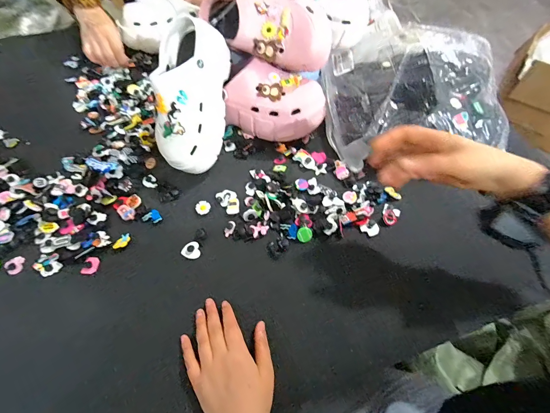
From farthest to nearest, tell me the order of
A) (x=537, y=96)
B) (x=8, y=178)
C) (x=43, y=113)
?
1. (x=537, y=96)
2. (x=43, y=113)
3. (x=8, y=178)

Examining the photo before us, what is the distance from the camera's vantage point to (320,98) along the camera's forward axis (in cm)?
53.1

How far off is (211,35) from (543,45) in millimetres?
1806

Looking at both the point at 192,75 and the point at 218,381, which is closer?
the point at 218,381

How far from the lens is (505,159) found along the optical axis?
1.074 feet

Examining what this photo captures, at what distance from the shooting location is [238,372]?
0.341 m

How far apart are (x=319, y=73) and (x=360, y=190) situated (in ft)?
0.848

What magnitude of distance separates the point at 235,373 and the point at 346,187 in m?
0.336

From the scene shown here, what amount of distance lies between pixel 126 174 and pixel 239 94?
9.82 inches

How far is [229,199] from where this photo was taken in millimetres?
500

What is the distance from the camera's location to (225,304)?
0.407 metres

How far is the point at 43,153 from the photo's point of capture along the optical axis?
21.93 inches

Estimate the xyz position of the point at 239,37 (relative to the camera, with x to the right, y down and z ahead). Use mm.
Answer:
(-61, -289, 495)

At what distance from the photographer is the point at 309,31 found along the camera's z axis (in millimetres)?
469

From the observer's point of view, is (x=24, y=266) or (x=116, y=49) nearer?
(x=24, y=266)

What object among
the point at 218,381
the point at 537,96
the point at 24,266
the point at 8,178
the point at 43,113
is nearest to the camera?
the point at 218,381

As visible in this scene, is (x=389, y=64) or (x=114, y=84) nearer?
(x=389, y=64)

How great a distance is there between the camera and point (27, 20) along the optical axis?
42.41 inches

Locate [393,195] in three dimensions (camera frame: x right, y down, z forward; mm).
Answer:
(205, -19, 500)

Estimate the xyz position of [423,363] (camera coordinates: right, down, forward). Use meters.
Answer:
(0.353, 0.374, 0.690)

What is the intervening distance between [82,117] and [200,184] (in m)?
0.317

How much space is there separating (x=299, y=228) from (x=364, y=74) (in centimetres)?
31.0

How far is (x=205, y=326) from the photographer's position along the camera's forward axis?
1.250 ft
